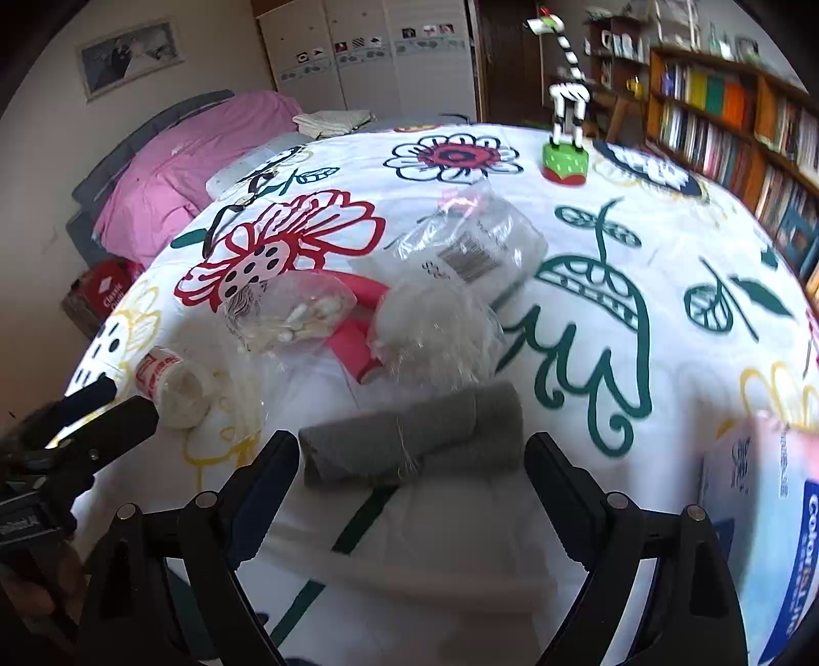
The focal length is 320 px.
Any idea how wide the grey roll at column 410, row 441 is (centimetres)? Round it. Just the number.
3
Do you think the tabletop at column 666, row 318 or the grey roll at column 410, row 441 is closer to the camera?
grey roll
